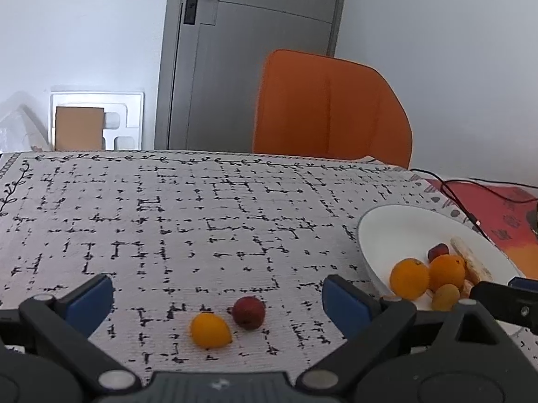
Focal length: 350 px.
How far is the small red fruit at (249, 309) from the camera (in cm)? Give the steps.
Physical span ≈ 2.3 cm
Edge pixels: (241, 327), (256, 297)
Span in the image = sqrt((256 - 241)^2 + (327 - 297)^2) = 34 px
Depth = focal length * physical span / span in the image = 350 * 2.3 / 34 = 23.7 cm
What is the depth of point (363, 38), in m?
1.402
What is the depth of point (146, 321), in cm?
22.5
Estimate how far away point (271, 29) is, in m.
1.540
